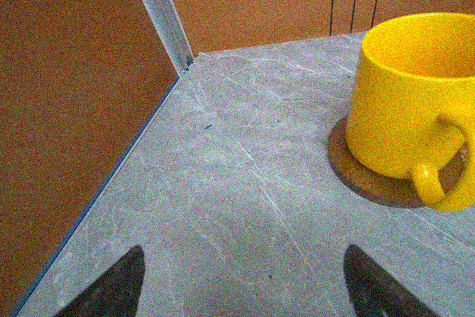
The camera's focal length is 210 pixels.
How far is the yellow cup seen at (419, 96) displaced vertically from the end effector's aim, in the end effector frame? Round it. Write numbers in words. Up: six centimetres
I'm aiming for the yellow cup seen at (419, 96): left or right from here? Right
